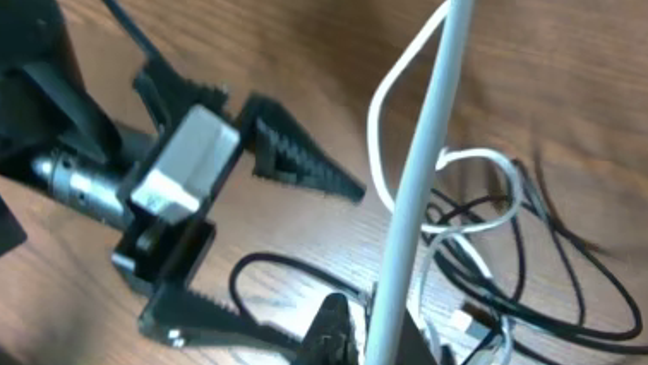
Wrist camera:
nearer of the spot at <439, 326> and the spot at <72, 151>: the spot at <72, 151>
Euclidean distance the spot at <62, 170> to the spot at <566, 88>: 35.3 centimetres
distance the spot at <439, 326> to the spot at <558, 5>: 27.2 centimetres
real distance the spot at <537, 281> to the spot at <539, 215>: 5.1 centimetres
the spot at <566, 88> depth from viewpoint: 41.8 centimetres
farther of the spot at <558, 5> and the spot at <62, 170>: the spot at <558, 5>
camera depth of the spot at <537, 281>: 42.5 centimetres
